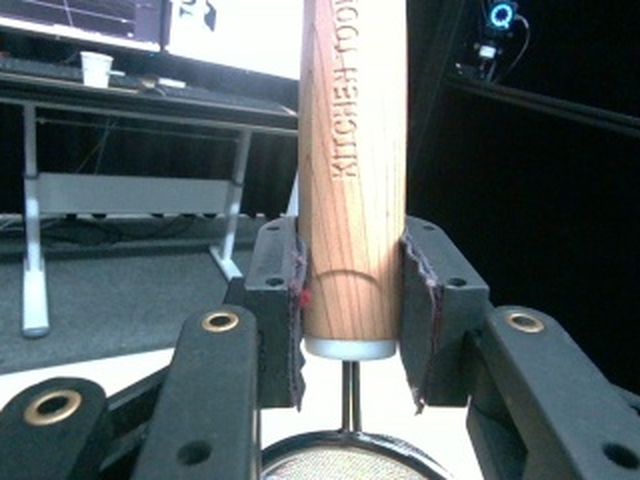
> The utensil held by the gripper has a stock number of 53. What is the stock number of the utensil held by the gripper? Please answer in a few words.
Stock number 53
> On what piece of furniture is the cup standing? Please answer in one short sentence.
The cup is standing on the desk.
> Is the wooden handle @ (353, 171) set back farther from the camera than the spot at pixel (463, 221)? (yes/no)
no
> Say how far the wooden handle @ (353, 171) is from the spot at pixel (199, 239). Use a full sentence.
Between the wooden handle @ (353, 171) and the spot at pixel (199, 239), the distance is 2.00 m.
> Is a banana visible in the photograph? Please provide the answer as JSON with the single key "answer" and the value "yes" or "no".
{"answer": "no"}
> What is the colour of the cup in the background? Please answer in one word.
White
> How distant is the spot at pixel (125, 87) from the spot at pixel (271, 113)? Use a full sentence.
The spot at pixel (271, 113) and the spot at pixel (125, 87) are 0.43 m apart.
